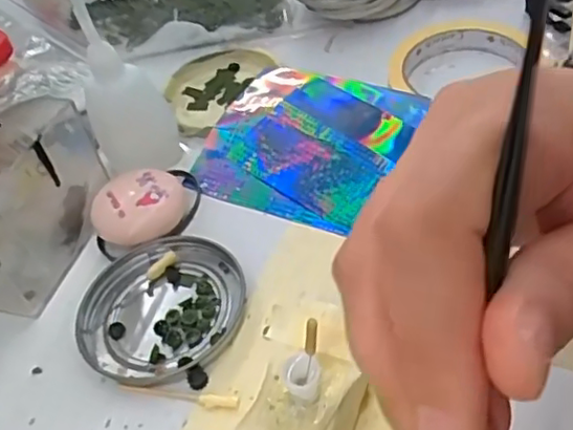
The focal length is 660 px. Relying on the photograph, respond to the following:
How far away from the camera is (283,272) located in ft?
1.117

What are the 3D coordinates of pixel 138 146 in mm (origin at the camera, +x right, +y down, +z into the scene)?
(-83, -40, 387)

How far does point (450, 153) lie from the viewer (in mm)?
117

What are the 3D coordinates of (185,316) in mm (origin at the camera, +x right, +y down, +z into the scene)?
(-47, 48, 332)

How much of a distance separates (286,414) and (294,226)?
0.125 meters

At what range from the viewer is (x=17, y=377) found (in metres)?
0.332

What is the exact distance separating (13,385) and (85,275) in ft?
0.202

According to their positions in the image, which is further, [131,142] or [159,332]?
[131,142]

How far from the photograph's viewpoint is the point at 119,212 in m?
0.359

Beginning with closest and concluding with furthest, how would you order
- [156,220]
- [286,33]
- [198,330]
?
[198,330] → [156,220] → [286,33]

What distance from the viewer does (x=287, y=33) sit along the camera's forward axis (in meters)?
0.481

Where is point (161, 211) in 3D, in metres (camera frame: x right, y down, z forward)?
(-0.065, -0.002, 0.360)

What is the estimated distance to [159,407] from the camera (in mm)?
307

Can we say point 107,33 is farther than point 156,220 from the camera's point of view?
Yes

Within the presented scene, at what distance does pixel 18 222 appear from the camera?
1.187 feet

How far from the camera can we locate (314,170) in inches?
14.97

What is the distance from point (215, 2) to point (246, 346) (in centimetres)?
30.9

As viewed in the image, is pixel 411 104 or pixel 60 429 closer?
pixel 60 429

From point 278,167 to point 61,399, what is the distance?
0.161 meters

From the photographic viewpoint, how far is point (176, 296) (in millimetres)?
349

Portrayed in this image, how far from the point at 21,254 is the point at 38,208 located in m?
0.025

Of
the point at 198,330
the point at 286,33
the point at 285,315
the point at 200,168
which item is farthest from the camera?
the point at 286,33

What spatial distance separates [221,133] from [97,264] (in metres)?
0.106
